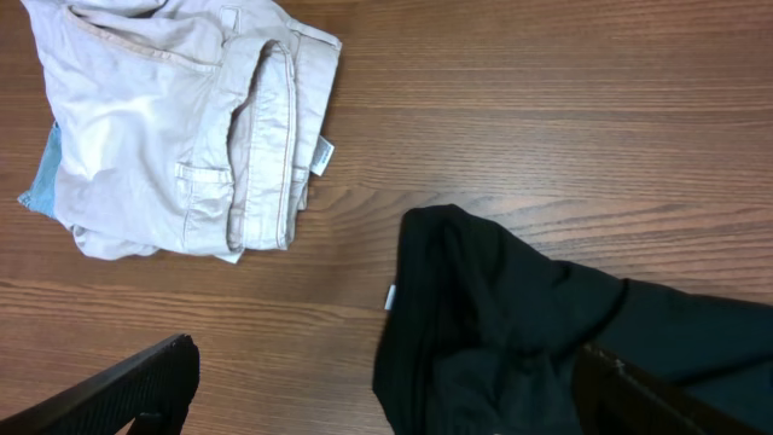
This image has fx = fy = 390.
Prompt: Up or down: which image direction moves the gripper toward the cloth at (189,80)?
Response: Up.

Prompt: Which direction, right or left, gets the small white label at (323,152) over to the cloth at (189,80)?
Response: Left.

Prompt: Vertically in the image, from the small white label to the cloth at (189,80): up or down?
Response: Up.

